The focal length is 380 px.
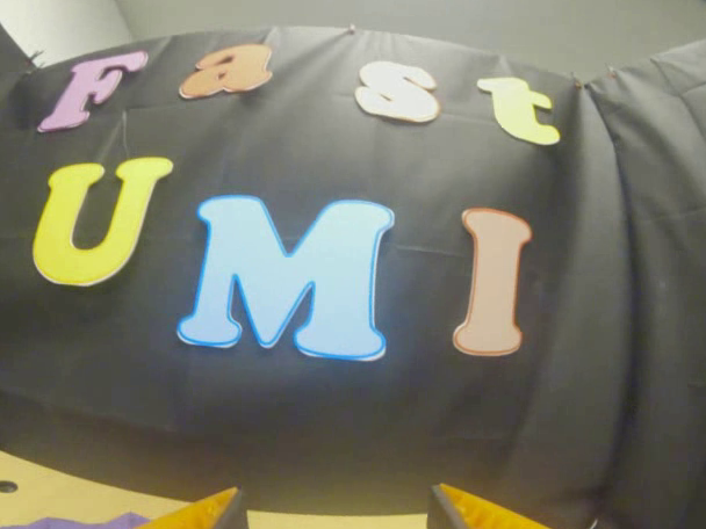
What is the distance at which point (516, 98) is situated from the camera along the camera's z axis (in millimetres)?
830

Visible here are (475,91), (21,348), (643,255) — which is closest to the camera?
(21,348)

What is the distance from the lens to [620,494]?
47.2 centimetres

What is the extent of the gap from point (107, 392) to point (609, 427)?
0.988m

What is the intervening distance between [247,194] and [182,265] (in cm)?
18.5

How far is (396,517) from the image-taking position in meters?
0.513

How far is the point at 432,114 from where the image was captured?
77.1cm

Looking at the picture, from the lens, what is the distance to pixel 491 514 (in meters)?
0.091

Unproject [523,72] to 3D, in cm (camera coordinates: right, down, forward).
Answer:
(49.4, -67.3, 88.8)

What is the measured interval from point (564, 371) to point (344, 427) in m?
0.449

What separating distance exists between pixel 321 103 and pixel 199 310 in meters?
0.544

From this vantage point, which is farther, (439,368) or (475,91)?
(475,91)

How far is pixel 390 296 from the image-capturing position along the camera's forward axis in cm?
62.0

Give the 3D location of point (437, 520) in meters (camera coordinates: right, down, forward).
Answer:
(0.033, 0.104, 0.104)

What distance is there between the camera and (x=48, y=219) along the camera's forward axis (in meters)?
0.573

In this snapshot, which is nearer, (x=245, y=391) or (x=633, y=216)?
(x=245, y=391)

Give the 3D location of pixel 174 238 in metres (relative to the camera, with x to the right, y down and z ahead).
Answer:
(-0.315, -0.064, 0.616)

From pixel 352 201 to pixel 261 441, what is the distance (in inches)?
19.63

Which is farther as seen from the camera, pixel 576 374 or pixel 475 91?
pixel 475 91

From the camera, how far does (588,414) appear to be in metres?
0.589

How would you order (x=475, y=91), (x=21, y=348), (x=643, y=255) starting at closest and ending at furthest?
(x=21, y=348)
(x=643, y=255)
(x=475, y=91)

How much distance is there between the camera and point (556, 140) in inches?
31.47

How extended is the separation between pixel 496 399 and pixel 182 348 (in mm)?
574
